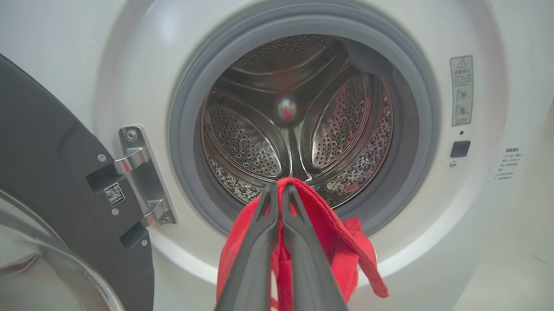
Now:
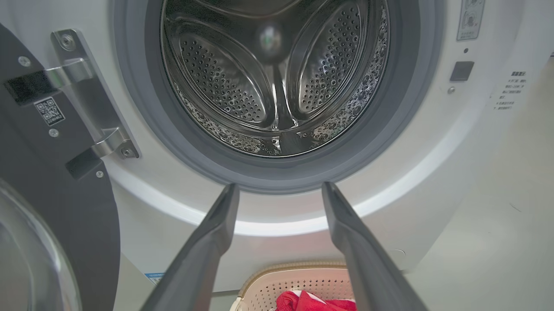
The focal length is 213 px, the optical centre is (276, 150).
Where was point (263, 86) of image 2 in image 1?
[279, 145]
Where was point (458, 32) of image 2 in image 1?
[452, 119]
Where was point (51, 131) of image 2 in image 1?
[113, 210]
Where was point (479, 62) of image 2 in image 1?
[475, 142]
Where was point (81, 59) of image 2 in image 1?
[141, 148]
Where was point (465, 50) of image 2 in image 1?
[461, 132]
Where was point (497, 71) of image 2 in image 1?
[492, 149]
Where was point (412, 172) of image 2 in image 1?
[427, 237]
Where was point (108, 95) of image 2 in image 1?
[157, 173]
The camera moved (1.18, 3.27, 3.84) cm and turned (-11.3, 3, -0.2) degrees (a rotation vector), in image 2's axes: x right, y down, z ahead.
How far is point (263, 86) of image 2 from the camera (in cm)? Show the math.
Same point in image 1: (279, 145)
Lens distortion: small
Without the rotation = (279, 145) rotated by (11.3, -3, 0.2) degrees = (268, 102)
Shift in y = 102 − 86 = 16 px
Pixels from centre = 102 − 150 = -48 px
Depth = (focal length × move down − pixels from centre × move ahead) ÷ shift = (213 × 3.27 − (-48) × 3.84) ÷ 16 = (696.51 − (-184.32)) ÷ 16 = 880.83 ÷ 16 = 55.1 cm
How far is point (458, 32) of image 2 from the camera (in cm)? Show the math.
Same point in image 1: (452, 119)
Lens distortion: too large to triangulate
Depth by eye ≈ 19.4 cm
